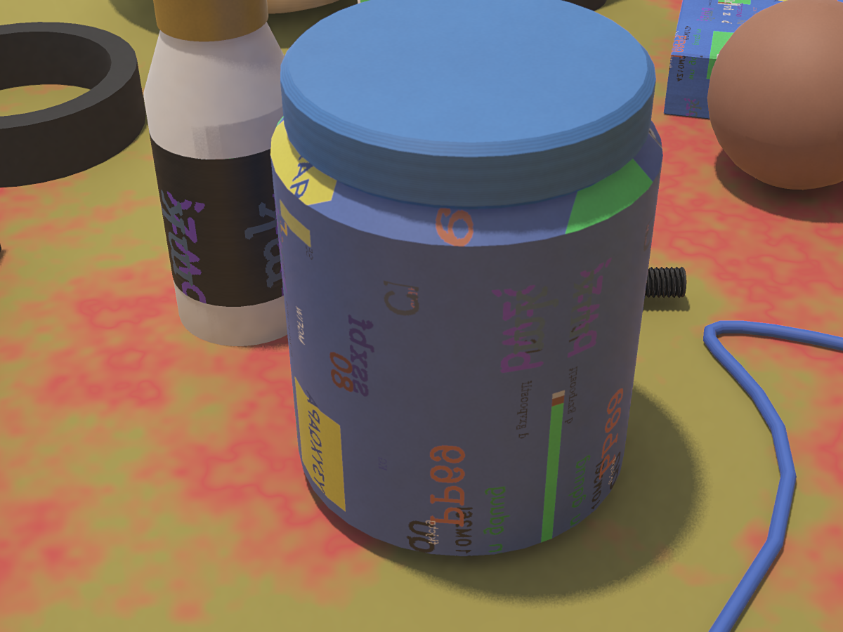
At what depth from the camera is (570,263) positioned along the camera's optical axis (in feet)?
0.795

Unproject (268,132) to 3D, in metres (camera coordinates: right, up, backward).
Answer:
(-0.042, 0.050, -0.326)

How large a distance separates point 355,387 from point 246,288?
0.313 ft

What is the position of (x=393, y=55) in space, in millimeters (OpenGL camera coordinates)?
(-6, 56, -258)

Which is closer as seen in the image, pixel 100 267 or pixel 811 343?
pixel 811 343

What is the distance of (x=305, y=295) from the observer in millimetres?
265

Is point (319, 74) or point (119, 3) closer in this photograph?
point (319, 74)

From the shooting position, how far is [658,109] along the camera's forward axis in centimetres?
48.6

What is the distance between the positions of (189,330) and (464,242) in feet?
0.520

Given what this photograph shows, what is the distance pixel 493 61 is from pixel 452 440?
8.3 centimetres

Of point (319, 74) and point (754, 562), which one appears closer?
point (319, 74)

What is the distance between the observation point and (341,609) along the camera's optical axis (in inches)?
11.13

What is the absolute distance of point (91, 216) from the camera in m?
0.423

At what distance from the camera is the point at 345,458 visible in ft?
0.928

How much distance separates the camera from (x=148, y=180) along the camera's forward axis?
0.444 m

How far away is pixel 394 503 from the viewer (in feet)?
0.925

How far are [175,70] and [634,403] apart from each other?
15.7 centimetres
